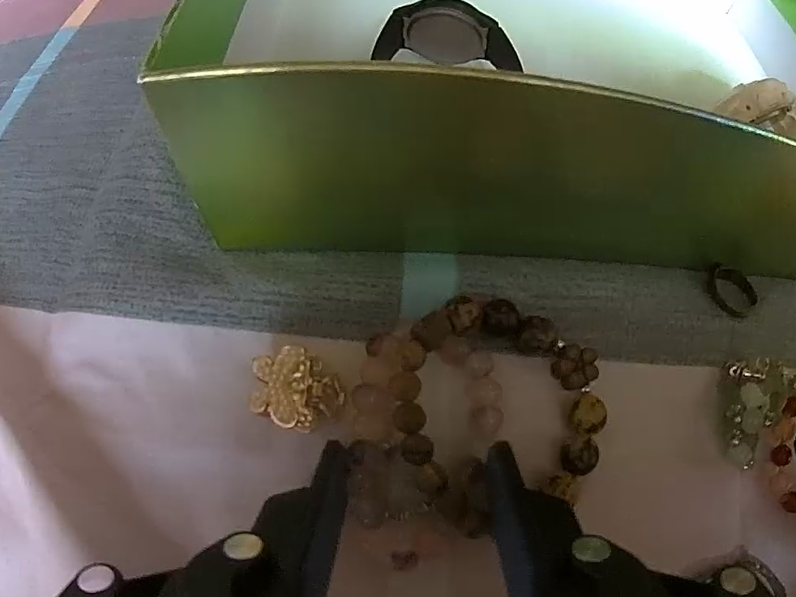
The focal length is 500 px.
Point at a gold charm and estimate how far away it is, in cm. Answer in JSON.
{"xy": [291, 389], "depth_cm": 12.8}
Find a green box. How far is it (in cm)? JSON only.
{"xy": [498, 178], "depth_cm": 11.3}
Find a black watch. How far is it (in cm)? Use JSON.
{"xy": [449, 31], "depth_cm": 16.0}
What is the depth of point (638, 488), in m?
0.13
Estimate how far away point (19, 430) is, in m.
0.11
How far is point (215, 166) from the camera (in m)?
0.10
